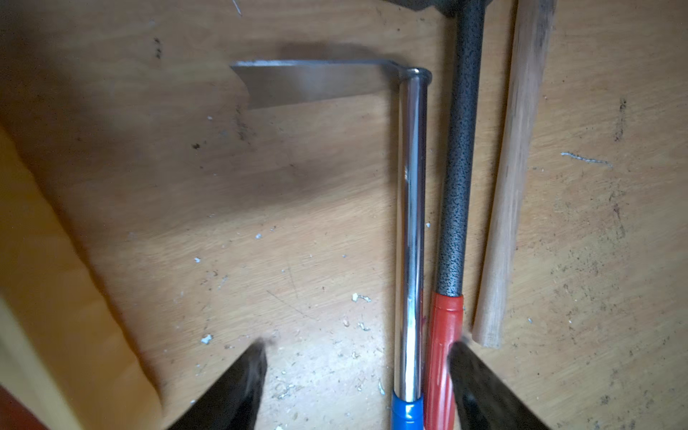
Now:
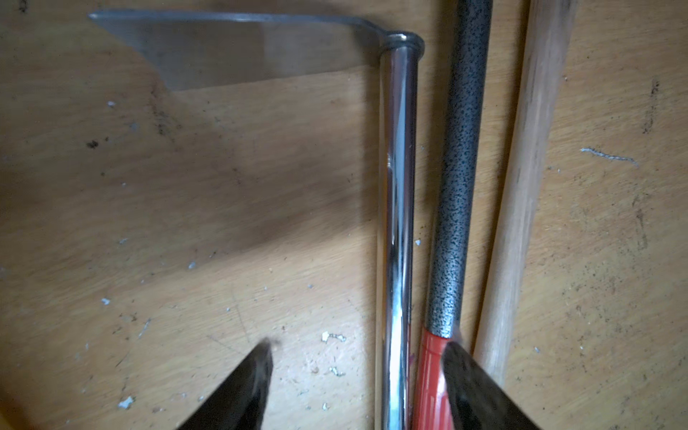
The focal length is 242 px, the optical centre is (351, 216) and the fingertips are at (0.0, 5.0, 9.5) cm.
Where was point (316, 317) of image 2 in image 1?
[348, 281]
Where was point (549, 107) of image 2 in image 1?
[529, 120]
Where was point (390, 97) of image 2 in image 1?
[406, 114]
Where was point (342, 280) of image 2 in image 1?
[369, 252]
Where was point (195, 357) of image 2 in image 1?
[257, 306]
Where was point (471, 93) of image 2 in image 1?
[467, 109]
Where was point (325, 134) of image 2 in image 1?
[357, 140]
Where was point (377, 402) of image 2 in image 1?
[396, 356]
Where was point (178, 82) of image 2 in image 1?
[255, 103]
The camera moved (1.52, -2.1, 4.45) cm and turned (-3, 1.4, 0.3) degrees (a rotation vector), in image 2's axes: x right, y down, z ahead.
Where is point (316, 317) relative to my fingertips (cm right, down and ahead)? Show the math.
Same point in image 1: (348, 281)
Lens distortion: small
Corrected for the turn = (348, 281) rotated by (3, -1.4, -0.3) degrees = (342, 268)
Shift in y = 268 - 317 = -49 px
Pixels from centre = 268 - 216 = 52 px
Depth = (focal length * move down - pixels from centre * move ahead) / shift = (242 * (-2.1) - 52 * 4.45) / (-49) = (-508.2 - 231.4) / (-49) = -739.6 / (-49) = 15.1 cm
Right of the camera ~ -2.2 cm
Down from the camera ~ 5.9 cm
From the fingertips = (right, down, depth) - fingertips = (-2.2, 5.9, 15.1) - (0.0, 5.0, 9.5) = (-2.2, 0.9, 5.6) cm
Would closing now pinch that exact spot? no
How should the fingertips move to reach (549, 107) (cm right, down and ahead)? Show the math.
Same point in image 1: (529, 120)
Lens distortion: small
Corrected for the turn = (529, 120) rotated by (3, -1.4, -0.3) degrees = (523, 106)
Shift in x = 523 - 549 = -26 px
Pixels from centre = 523 - 351 = 172 px
Depth = (focal length * move right - pixels from centre * move ahead) / shift = (242 * 1.52 - 172 * 4.45) / (-26) = (367.84 - 765.4) / (-26) = -397.56 / (-26) = 15.3 cm
Right of the camera ~ 12.6 cm
Down from the camera ~ -6.5 cm
From the fingertips = (right, down, depth) - fingertips = (12.6, -6.5, 15.3) - (0.0, 5.0, 9.5) = (12.6, -11.5, 5.8) cm
Would closing now pinch that exact spot? no
